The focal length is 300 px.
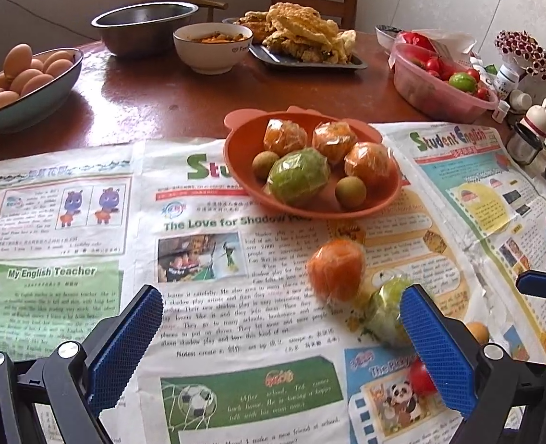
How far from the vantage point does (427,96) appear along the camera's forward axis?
37.4 cm

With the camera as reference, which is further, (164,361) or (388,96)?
(388,96)

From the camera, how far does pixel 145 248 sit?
0.645 ft

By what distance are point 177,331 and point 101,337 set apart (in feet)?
0.307

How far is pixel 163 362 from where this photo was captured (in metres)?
0.152

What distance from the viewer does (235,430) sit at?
0.134m

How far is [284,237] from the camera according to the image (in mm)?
221

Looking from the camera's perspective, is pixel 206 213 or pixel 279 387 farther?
pixel 206 213

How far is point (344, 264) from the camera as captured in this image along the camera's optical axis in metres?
0.170

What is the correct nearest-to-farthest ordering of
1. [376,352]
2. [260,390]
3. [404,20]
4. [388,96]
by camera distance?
1. [260,390]
2. [376,352]
3. [388,96]
4. [404,20]

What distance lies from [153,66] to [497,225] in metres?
0.517

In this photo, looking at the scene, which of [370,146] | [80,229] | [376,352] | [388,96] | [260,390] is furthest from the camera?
[388,96]

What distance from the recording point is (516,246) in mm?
255

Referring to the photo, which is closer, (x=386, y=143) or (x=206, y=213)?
(x=206, y=213)

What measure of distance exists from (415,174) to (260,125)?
0.173 metres

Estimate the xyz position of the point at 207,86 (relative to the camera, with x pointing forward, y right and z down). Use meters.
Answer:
(0.356, -0.087, -0.178)

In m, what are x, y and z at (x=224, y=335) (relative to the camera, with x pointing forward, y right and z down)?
(0.169, -0.030, 0.069)

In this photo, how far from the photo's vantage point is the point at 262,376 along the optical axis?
15.6 cm

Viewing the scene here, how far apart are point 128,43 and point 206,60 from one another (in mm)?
147

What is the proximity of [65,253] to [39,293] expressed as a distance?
3.8cm

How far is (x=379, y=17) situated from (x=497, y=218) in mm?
1109

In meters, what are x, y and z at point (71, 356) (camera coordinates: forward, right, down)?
(0.064, -0.057, 0.039)

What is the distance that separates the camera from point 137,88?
0.339m
